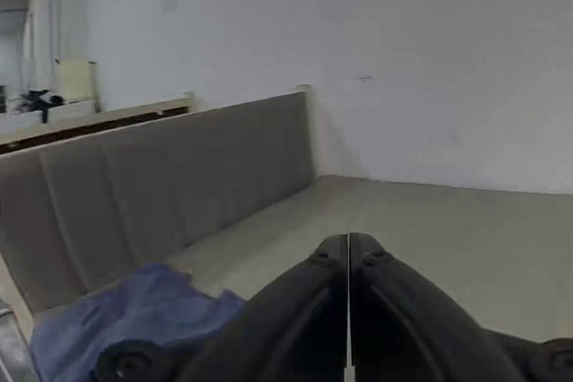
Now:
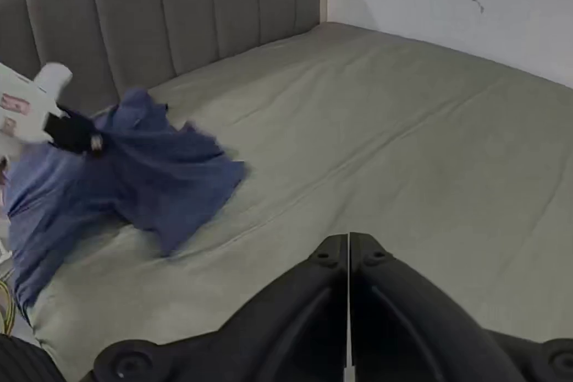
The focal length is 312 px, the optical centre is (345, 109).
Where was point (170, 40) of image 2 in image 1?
[181, 211]
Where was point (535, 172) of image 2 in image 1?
[536, 286]
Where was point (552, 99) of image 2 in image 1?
[540, 210]
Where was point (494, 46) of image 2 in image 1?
[478, 173]
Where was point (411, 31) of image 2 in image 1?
[400, 174]
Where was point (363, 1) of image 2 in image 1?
[352, 151]
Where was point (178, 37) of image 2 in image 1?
[188, 208]
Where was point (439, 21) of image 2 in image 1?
[424, 161]
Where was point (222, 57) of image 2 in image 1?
[229, 222]
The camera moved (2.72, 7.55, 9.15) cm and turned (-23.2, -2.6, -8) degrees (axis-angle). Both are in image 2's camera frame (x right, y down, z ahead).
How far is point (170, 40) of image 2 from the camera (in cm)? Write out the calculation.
Same point in image 1: (181, 211)
Lens distortion: too large to triangulate
Estimated depth ~ 71.9 cm
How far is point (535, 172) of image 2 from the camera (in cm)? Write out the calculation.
Same point in image 1: (536, 286)
Lens distortion: too large to triangulate
Estimated depth ~ 46.9 cm
